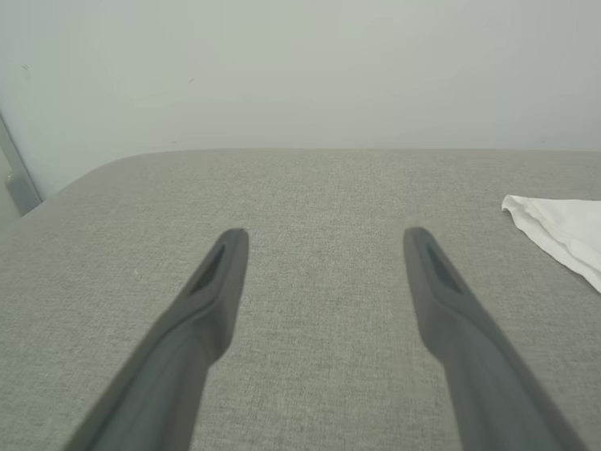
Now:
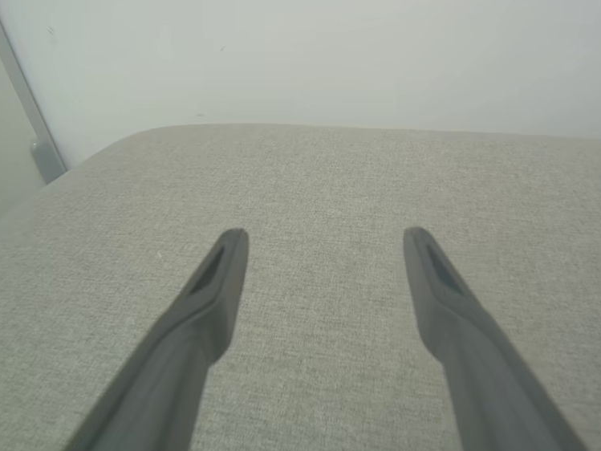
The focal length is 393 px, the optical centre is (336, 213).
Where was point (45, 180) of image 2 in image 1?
[20, 210]
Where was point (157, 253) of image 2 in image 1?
[134, 271]
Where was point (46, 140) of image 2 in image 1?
[21, 172]
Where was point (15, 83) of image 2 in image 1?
out of view
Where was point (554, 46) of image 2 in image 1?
[499, 68]
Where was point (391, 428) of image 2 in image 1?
[343, 407]
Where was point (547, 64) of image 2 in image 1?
[495, 84]
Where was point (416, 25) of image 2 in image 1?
[374, 53]
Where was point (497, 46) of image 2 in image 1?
[448, 70]
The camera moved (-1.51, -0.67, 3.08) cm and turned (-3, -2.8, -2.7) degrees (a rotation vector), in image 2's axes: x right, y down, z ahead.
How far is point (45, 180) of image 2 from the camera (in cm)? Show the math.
Match in image 1: (20, 210)
Lens distortion: too large to triangulate
Estimated depth ≈ 77.8 cm
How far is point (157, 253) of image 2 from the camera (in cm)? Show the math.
Match in image 1: (134, 271)
Lens distortion: small
Corrected for the turn = (134, 271) rotated by (3, 2.8, 2.7) degrees = (157, 240)
Shift in y = 240 - 253 = -13 px
Pixels from centre = 240 - 213 = 27 px
Depth = (focal length · move down - pixels from centre · move ahead) / shift = (393 · (-0.67) - 27 · 3.08) / (-13) = (-263.31 - 83.16) / (-13) = -346.47 / (-13) = 26.7 cm
